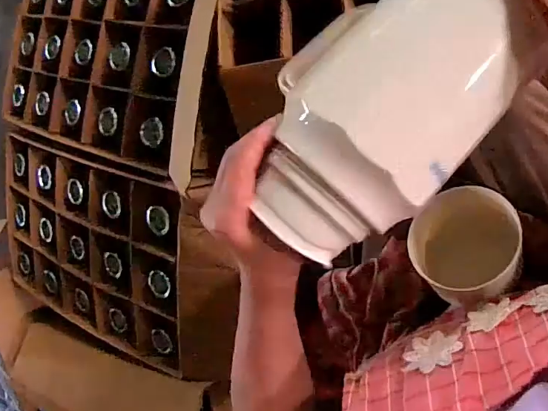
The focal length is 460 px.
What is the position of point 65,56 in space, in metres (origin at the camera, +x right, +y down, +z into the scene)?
(-0.452, -0.274, 0.852)

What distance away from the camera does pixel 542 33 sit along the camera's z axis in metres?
0.285

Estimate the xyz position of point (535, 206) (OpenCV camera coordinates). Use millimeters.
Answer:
(229, 6, 360)

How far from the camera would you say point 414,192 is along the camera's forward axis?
11.41 inches

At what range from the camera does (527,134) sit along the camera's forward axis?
354mm

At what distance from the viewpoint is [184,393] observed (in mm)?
785

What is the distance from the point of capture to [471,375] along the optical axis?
25.4cm

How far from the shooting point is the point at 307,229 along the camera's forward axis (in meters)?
0.305

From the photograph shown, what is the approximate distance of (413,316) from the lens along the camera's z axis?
44.1 centimetres

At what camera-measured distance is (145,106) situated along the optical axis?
2.573 ft

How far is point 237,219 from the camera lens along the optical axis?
310 millimetres

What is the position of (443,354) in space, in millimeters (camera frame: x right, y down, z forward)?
(104, 101, 278)
